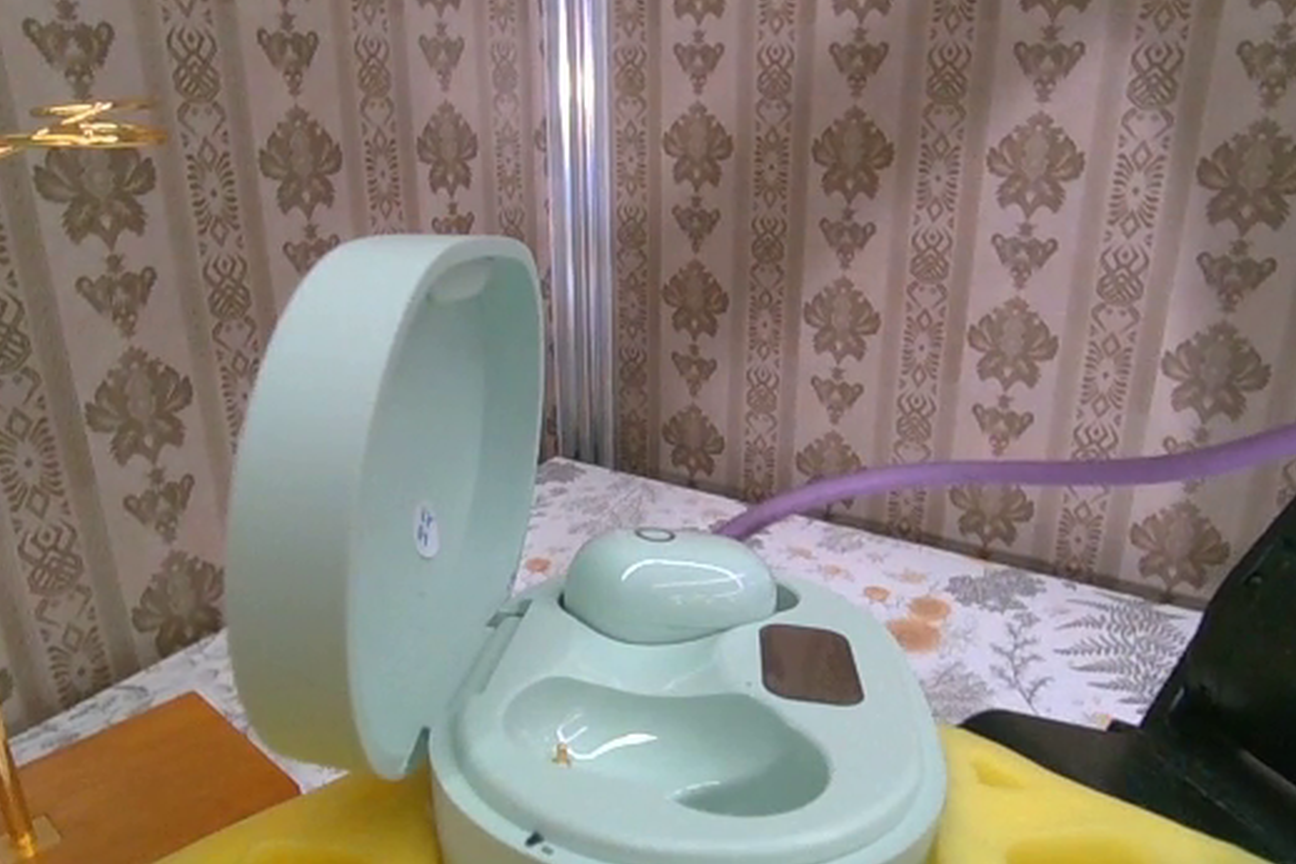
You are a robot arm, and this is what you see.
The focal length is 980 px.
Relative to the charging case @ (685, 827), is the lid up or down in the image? up
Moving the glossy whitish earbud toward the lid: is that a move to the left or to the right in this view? left
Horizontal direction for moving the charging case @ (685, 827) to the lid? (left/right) left
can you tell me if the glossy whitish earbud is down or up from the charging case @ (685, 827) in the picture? up
